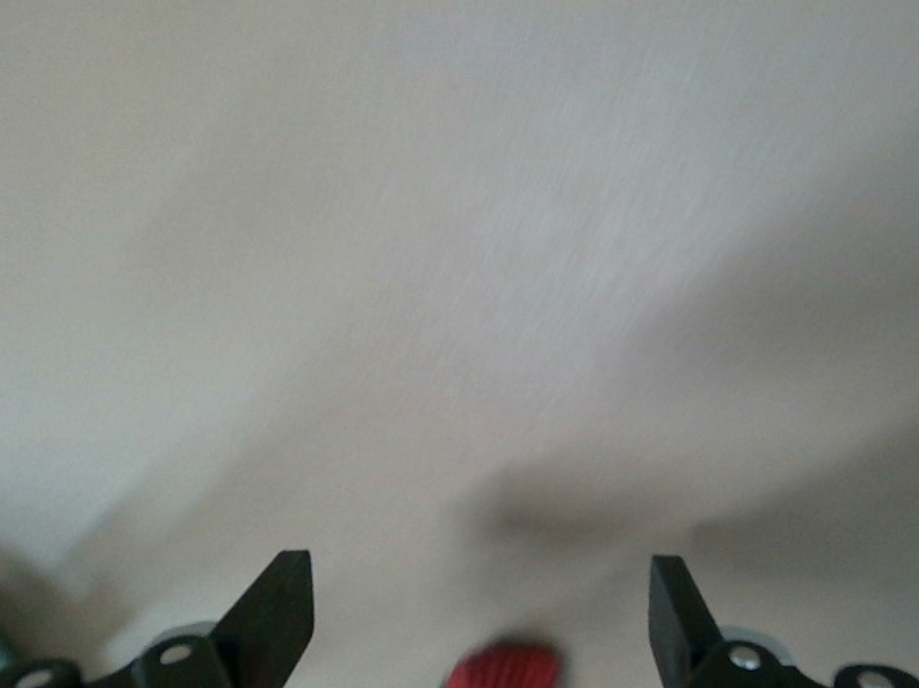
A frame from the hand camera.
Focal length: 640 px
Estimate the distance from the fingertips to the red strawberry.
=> It's 55mm.
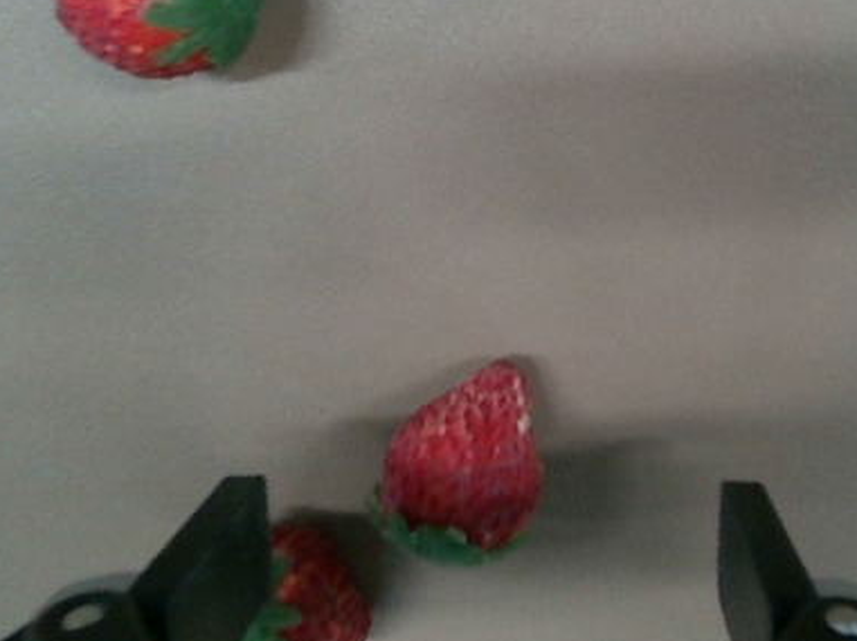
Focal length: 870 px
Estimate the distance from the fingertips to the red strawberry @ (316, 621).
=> It's 42mm.
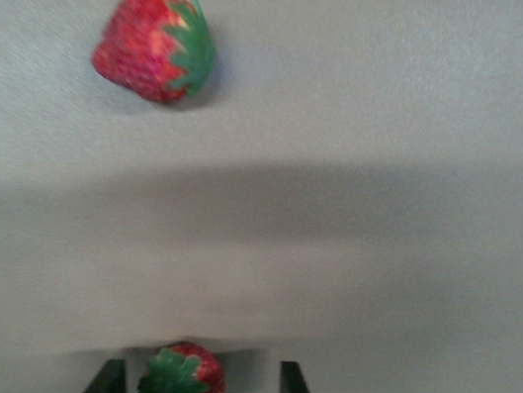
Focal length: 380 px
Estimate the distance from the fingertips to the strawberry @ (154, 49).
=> It's 127mm.
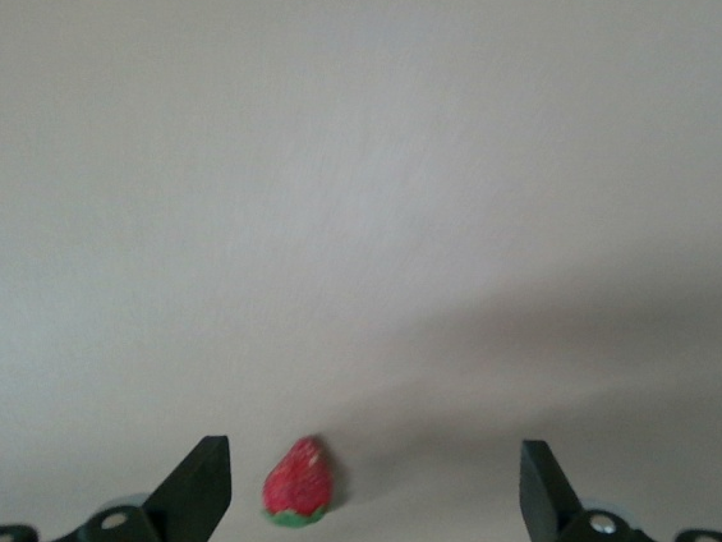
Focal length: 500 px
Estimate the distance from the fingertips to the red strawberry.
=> It's 86mm.
